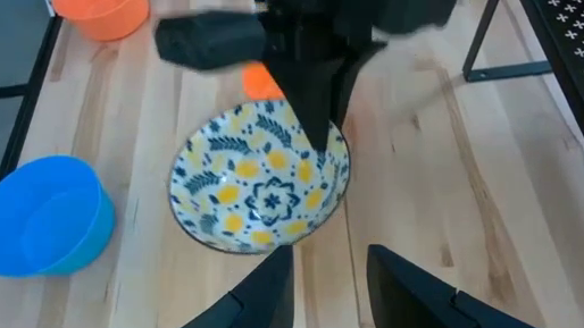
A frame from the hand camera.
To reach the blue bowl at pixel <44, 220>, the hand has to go left.
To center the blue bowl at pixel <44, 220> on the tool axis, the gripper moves 28 cm left and 9 cm down.
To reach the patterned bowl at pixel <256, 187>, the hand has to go left.
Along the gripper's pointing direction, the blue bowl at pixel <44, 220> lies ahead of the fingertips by 25 cm.
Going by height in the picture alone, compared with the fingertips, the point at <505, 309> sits lower.
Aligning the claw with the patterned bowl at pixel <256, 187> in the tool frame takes 5 cm left and 3 cm down.
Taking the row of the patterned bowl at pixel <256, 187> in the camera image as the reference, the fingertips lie below it.
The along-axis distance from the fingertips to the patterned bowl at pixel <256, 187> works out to 18 cm.
